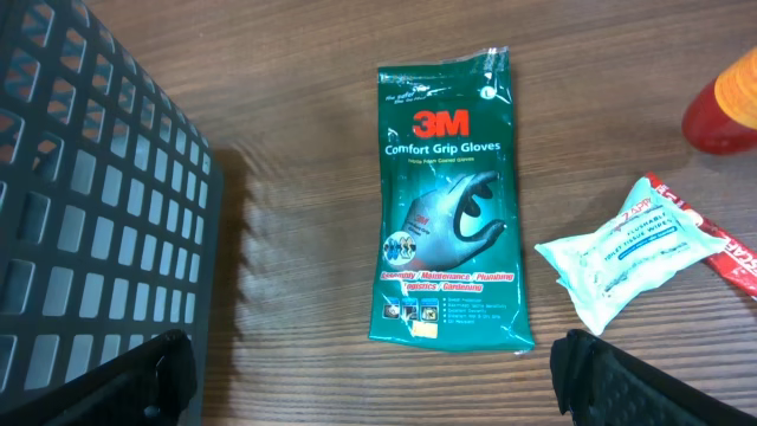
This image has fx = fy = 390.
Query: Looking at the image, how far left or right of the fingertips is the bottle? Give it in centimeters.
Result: right 27.5 centimeters
